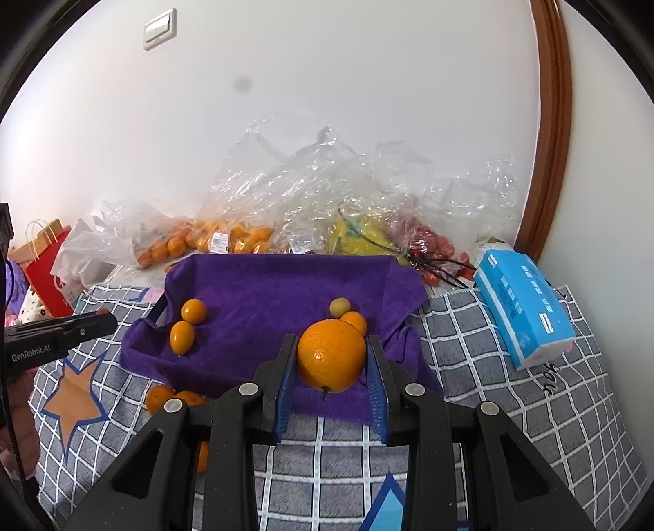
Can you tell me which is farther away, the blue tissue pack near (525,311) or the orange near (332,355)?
That would be the blue tissue pack.
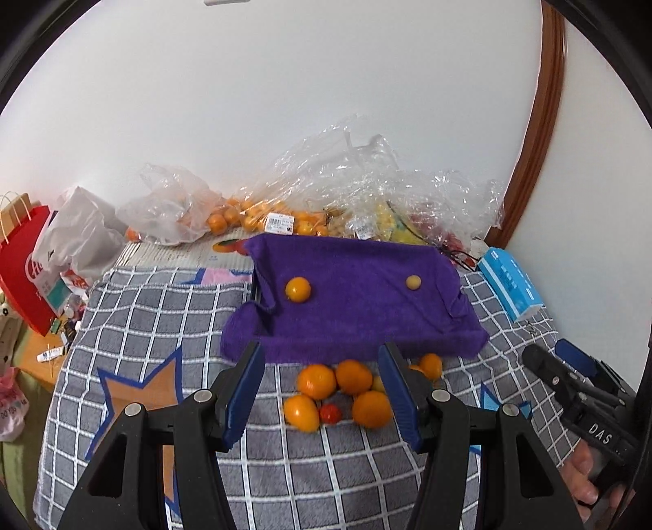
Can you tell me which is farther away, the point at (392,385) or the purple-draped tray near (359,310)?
That would be the purple-draped tray near (359,310).
